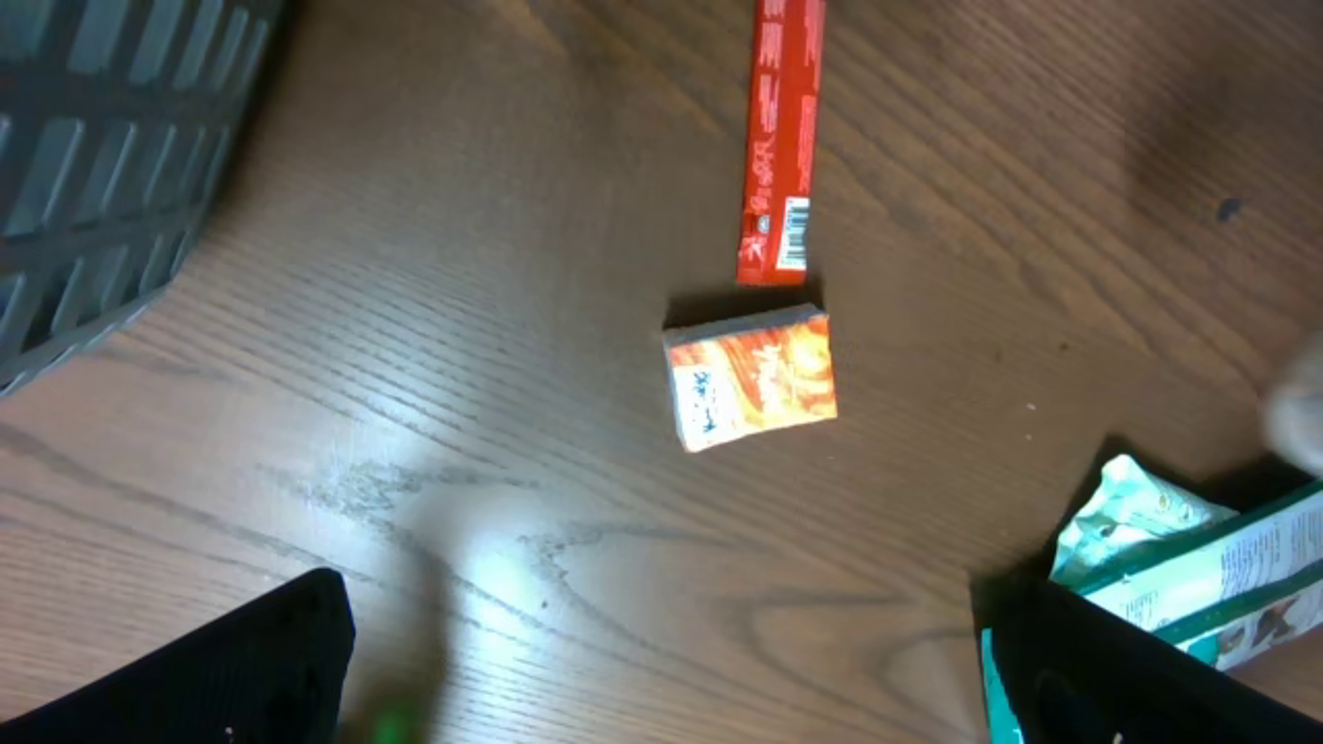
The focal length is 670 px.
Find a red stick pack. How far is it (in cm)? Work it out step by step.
Location: (788, 54)
Edges: (748, 139), (812, 144)
Size in the image = √((812 − 748)² + (144 − 139)²) = 64 px
True size ≈ 2.8 cm
Distance = focal length × true size ÷ size in the image = 670 × 2.8 ÷ 64 = 29.3 cm
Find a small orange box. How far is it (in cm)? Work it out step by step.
Location: (751, 362)
Edges: (675, 392), (831, 362)
Size in the image = √((831 − 675)² + (392 − 362)²) = 159 px
True size ≈ 7.2 cm
Distance = focal length × true size ÷ size in the image = 670 × 7.2 ÷ 159 = 30.3 cm
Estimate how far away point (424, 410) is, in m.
0.307
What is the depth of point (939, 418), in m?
0.355
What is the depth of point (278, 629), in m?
0.082
